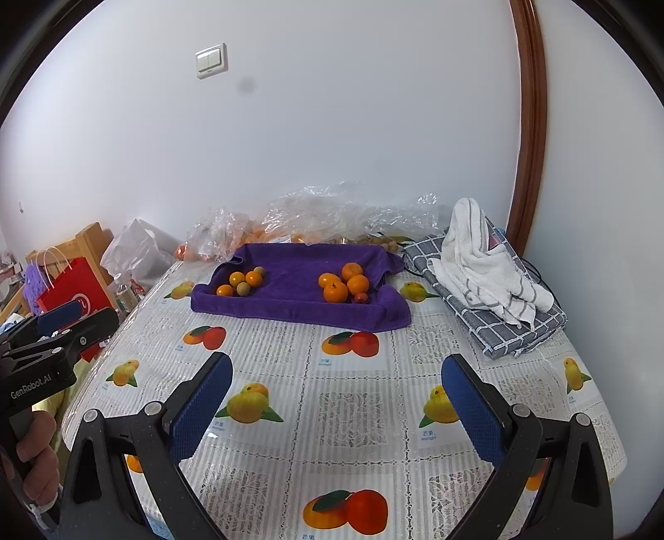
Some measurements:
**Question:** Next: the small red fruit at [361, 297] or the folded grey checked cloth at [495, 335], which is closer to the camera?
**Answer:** The folded grey checked cloth is closer to the camera.

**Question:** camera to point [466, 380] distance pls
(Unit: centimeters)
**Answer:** It's roughly 9 cm from the lens.

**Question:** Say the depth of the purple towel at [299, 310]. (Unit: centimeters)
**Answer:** Looks like 40 cm.

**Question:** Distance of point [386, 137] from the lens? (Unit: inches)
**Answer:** Close to 21 in.

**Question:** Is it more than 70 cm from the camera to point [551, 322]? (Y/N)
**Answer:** N.

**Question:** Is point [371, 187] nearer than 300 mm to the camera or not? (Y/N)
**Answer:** N.

